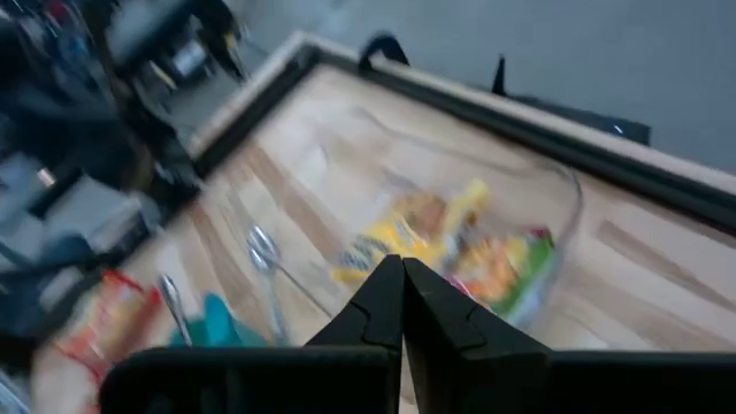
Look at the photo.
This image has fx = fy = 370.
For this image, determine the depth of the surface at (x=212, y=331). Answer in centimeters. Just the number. 38.2
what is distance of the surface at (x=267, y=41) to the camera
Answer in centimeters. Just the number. 317.4
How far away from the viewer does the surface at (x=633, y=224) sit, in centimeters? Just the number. 29.1
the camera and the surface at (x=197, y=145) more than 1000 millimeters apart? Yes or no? No.
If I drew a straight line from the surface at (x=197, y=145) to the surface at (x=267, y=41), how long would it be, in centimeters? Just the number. 279.0
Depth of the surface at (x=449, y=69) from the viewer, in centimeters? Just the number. 184.5
